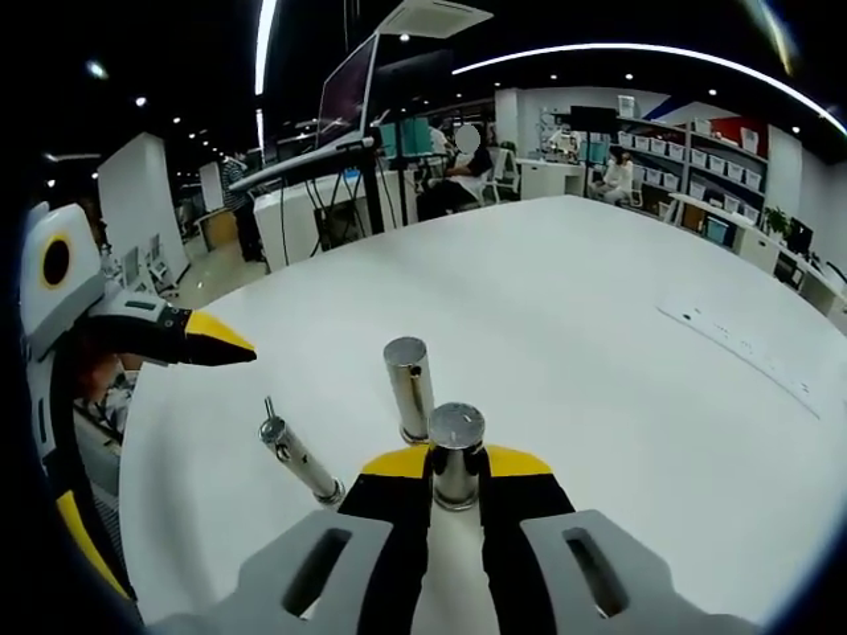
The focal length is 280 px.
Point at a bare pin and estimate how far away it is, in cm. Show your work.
Position in the image: (408, 386)
Endpoints: (394, 394), (431, 385)
Size in the image = √((431 − 394)² + (394 − 385)²) = 38 px
Physical size ≈ 1.8 cm
Depth = focal length × physical size / size in the image = 280 × 1.8 / 38 = 13.3 cm
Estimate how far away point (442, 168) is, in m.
2.192
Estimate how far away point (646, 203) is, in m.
3.434
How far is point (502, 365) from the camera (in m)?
0.203
